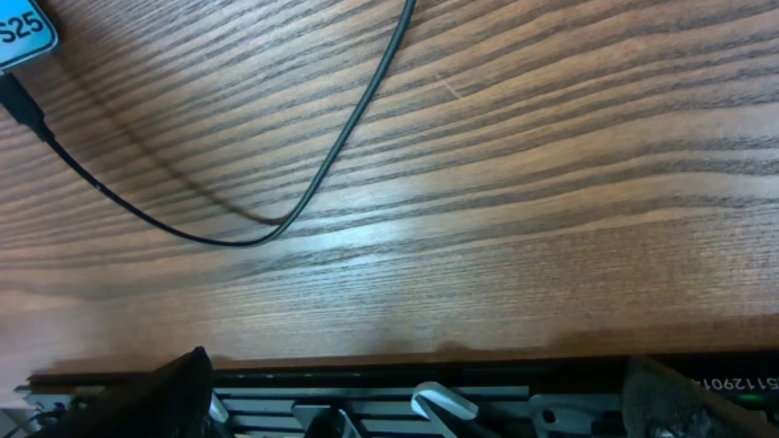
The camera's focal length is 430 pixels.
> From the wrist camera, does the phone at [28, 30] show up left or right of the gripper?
left
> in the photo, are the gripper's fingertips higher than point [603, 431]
yes
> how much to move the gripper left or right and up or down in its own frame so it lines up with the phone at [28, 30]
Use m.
left: 0.190m, up: 0.069m
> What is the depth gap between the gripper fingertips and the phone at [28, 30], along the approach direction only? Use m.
0.152m
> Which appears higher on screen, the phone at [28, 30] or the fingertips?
the phone at [28, 30]
